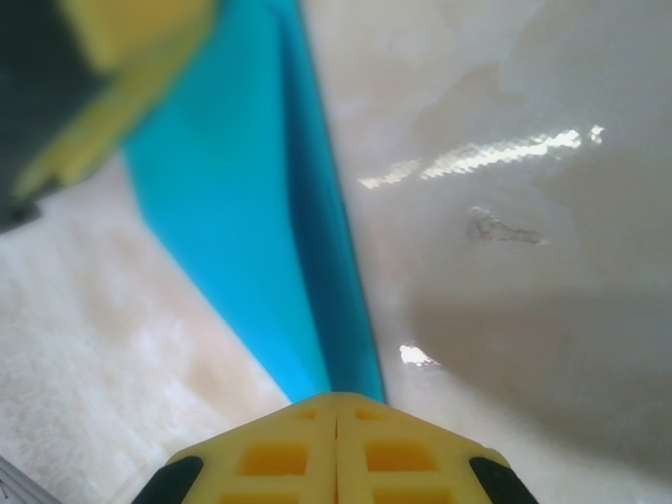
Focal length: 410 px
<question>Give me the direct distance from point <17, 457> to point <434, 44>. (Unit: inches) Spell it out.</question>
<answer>Twenty-two inches.</answer>
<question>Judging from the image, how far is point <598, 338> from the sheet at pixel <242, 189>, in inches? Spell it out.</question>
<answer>Four inches.</answer>
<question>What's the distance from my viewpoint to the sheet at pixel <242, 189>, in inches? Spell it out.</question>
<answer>Five inches.</answer>
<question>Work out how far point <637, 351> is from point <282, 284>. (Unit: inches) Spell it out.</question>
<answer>Three inches.</answer>
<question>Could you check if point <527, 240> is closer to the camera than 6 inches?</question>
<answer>Yes.</answer>
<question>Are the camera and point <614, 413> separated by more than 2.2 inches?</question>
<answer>Yes.</answer>
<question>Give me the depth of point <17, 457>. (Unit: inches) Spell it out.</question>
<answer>Seventeen inches.</answer>
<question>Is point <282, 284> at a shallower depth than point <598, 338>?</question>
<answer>No.</answer>
